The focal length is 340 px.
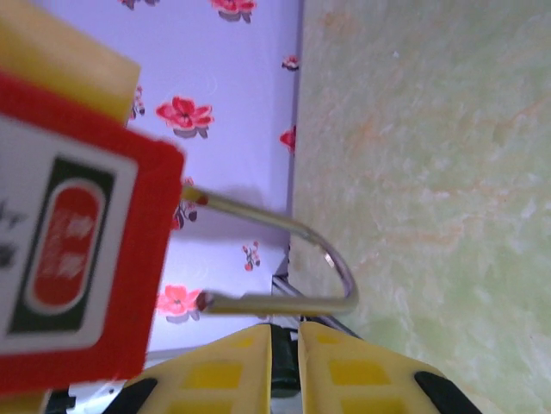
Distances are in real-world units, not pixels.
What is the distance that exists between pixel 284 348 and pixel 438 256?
0.234 m

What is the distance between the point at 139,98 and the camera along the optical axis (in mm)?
687

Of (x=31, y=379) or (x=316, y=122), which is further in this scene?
(x=316, y=122)

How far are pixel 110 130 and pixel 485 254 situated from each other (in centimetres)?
30.6

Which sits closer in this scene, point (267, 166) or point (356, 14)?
point (356, 14)

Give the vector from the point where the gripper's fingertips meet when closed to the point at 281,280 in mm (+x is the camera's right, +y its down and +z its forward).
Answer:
(5, 127, 658)

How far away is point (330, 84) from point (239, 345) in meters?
0.544

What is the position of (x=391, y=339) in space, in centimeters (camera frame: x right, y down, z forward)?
(13.1, 15.2, 38.4)

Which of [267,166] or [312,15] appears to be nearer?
[312,15]

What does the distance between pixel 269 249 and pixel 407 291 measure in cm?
45.7

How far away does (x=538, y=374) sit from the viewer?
0.767 feet

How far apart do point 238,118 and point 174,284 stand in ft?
1.284

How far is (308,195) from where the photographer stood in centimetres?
62.3

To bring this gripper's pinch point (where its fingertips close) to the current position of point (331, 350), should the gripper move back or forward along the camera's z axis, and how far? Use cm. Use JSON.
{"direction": "back", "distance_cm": 1.9}

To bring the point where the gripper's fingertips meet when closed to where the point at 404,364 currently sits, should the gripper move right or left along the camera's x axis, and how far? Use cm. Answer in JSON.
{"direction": "right", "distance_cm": 2.4}

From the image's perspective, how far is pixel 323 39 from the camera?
1.944ft

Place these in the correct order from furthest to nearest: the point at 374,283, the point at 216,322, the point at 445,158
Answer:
the point at 216,322
the point at 374,283
the point at 445,158

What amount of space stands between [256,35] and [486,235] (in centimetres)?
66.9

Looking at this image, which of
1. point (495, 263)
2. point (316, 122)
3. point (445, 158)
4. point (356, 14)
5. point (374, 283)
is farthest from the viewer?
point (316, 122)

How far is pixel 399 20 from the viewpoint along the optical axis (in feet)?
1.295

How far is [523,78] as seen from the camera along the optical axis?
253 mm

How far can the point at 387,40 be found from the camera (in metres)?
0.415

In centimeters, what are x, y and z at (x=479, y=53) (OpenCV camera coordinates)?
(17.7, -13.4, 29.0)

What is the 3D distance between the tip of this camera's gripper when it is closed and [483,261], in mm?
252

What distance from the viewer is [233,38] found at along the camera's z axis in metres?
0.738

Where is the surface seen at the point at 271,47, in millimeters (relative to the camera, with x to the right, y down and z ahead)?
(-14, -367, 767)

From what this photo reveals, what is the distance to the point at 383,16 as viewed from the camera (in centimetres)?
42.5
